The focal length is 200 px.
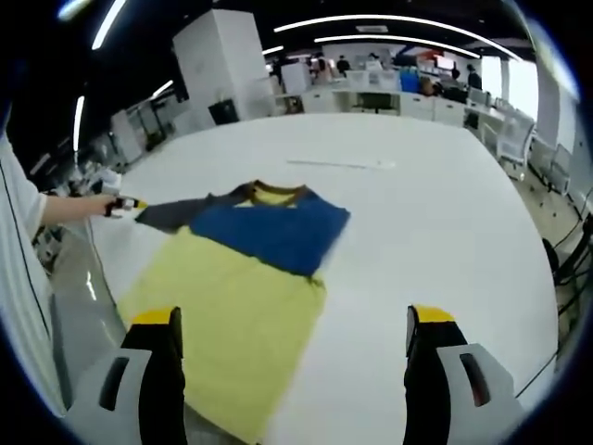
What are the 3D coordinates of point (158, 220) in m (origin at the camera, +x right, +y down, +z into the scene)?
(-0.390, -0.008, 0.475)

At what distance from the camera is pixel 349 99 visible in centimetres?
255.1

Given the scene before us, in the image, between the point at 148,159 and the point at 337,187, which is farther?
the point at 148,159

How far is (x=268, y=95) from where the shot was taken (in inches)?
91.31

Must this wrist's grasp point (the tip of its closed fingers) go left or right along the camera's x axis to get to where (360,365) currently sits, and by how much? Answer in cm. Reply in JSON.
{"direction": "right", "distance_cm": 6.4}

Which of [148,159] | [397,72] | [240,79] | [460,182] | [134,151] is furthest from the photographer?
[134,151]

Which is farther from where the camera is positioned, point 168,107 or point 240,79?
point 168,107

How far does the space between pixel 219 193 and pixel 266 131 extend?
1.727ft

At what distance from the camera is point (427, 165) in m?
0.42

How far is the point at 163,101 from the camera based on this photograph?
15.894ft

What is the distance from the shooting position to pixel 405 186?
377mm

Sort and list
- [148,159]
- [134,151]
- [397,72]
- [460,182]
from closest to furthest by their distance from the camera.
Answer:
[460,182]
[148,159]
[397,72]
[134,151]

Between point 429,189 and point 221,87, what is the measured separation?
3.08 meters

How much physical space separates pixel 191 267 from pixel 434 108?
2447 millimetres

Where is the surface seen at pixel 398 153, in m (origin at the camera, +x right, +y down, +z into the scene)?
(0.310, -0.204, 0.493)

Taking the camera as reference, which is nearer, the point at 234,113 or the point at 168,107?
the point at 234,113

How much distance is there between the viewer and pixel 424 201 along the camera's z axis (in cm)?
33.2

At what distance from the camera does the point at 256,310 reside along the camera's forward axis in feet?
0.80

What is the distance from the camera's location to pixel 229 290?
0.28 meters

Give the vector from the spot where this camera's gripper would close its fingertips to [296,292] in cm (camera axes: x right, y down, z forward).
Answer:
(-0.8, 3.9, 12.7)

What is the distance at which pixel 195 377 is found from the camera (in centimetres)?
17.5

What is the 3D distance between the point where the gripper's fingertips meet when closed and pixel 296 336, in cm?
11.5

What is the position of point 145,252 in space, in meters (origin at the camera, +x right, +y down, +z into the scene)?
(-0.366, 0.074, 0.384)

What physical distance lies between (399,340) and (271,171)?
1.622 ft

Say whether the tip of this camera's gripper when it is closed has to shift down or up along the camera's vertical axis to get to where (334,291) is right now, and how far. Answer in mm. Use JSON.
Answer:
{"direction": "down", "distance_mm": 36}

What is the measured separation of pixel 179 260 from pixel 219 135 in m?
0.98

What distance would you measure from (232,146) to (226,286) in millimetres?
715
